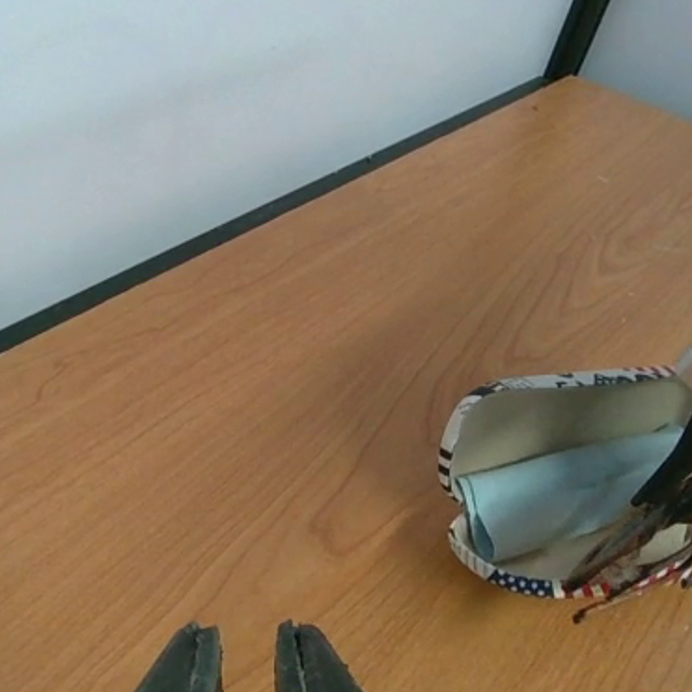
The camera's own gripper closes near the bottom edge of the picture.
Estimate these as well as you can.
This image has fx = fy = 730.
The lateral offset of the light blue cloth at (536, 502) from the gripper fingertips is 12.9 centimetres to the right.
Measured along the approach axis, the fingertips are short of the light blue cloth by 20.7 centimetres.
